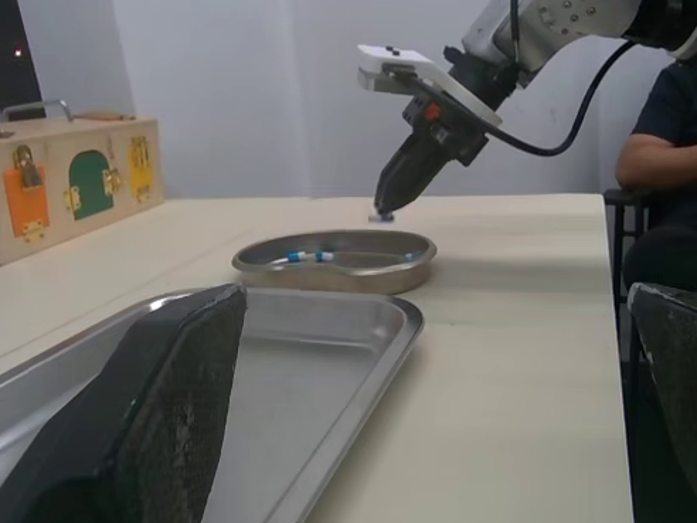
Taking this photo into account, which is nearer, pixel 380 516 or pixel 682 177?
pixel 380 516

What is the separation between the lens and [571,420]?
25.9cm

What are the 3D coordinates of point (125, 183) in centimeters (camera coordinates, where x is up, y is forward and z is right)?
(10.1, 74.2, -28.7)

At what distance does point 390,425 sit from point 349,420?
1.55 inches

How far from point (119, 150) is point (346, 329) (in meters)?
0.50

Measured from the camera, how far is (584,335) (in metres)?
0.34

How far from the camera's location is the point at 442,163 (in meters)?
0.42

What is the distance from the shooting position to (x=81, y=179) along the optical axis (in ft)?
2.21

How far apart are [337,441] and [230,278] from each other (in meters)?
0.30

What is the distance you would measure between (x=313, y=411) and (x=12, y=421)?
159 millimetres

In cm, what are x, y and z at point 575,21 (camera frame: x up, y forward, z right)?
(16.0, 35.6, 15.2)

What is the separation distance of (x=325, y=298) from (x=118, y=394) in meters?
0.30

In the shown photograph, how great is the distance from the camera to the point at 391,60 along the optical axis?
0.37 metres

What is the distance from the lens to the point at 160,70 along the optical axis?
0.88 m

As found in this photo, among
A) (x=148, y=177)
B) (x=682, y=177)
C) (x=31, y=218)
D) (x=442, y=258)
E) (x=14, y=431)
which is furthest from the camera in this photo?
(x=682, y=177)

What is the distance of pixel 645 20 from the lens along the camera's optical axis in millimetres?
348

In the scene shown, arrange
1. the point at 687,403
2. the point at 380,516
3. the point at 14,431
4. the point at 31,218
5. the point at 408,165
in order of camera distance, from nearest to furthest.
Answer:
the point at 687,403
the point at 380,516
the point at 14,431
the point at 408,165
the point at 31,218

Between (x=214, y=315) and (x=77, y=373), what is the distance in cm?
29.7

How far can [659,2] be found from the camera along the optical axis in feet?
1.11

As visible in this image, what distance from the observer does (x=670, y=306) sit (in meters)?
0.09

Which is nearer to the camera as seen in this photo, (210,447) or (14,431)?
(210,447)

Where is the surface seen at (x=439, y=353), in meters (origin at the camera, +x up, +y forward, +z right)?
(-0.055, 0.332, 0.055)
